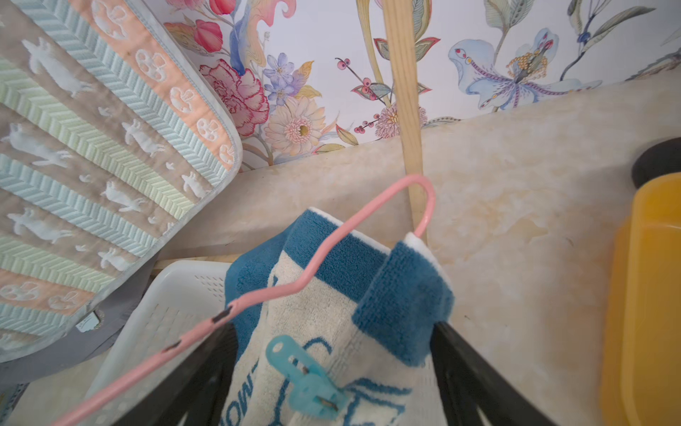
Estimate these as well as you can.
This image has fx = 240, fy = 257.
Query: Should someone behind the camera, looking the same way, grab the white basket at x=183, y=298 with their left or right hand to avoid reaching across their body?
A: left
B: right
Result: A
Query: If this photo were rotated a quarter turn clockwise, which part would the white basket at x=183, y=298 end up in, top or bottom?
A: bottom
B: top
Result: B
